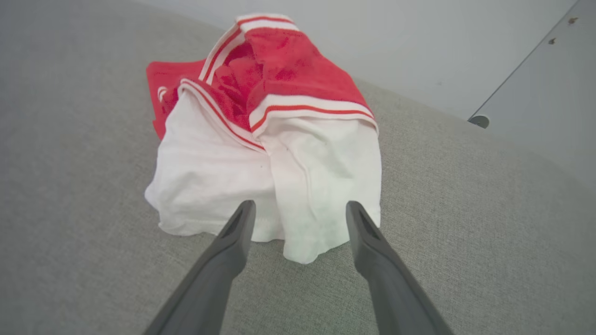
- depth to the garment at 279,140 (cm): 17
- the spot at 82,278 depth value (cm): 15
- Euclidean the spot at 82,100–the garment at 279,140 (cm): 23
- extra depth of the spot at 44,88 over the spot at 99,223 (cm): 7
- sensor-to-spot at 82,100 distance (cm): 23
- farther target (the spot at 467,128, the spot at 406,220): spot at 467,128
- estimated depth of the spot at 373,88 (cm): 34
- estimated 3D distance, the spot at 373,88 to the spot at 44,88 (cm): 40
